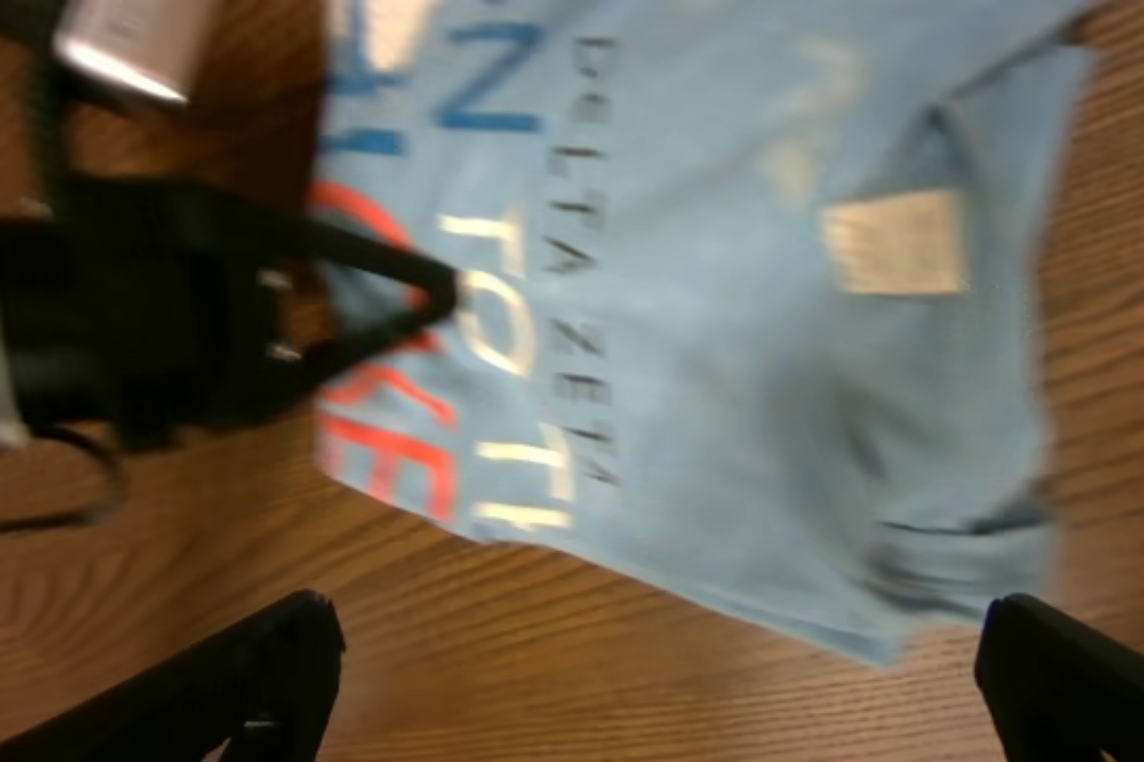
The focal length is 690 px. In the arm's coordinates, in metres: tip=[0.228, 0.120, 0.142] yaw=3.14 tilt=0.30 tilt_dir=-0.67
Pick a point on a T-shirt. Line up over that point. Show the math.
T-shirt: at (723, 183)
Spot straight below the gripper: (760, 387)
Error right in the image: about -0.014 m
Error up in the image: about 0.063 m
Image right, in the arm's axes = (cos(yaw), sin(yaw)) = (cos(3.14), sin(3.14)) = (-1.000, 0.002)
Image up, in the arm's axes = (-sin(yaw), cos(yaw)) = (-0.002, -1.000)
Move = error right * image right + error up * image up = -0.014 * (-1.000, 0.002) + 0.063 * (-0.002, -1.000) = (0.014, -0.063) m
Goal = tip + move = (0.228, 0.120) + (0.014, -0.063) = (0.242, 0.057) m
Distance to move = sqrt(0.014^2 + (-0.063)^2) = 0.065 m
Lined up before the move (within 0.02 m)? 0.065 >= 0.02, so no
